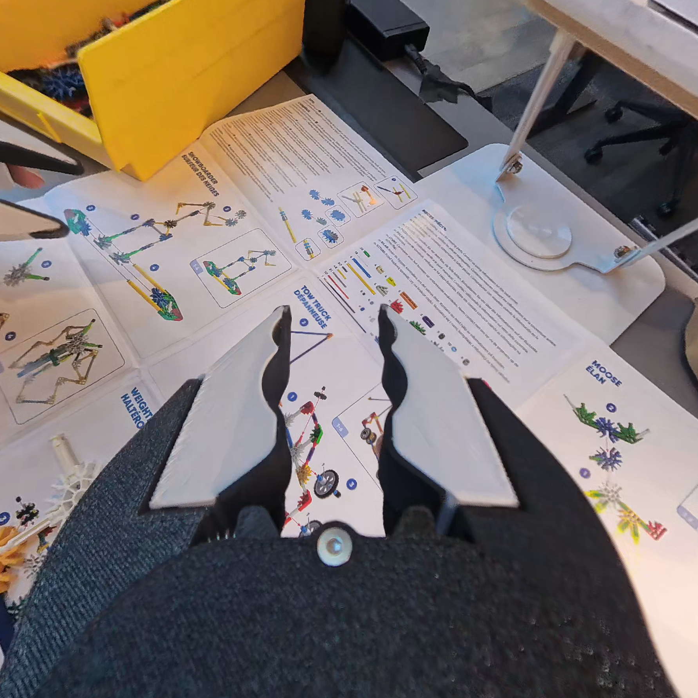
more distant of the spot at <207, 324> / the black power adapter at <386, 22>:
black power adapter at <386, 22>
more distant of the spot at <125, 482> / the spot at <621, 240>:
spot at <621, 240>
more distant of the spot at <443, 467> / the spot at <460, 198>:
spot at <460, 198>
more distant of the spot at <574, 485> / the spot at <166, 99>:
spot at <166, 99>
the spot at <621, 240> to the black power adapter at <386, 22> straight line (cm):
36.8
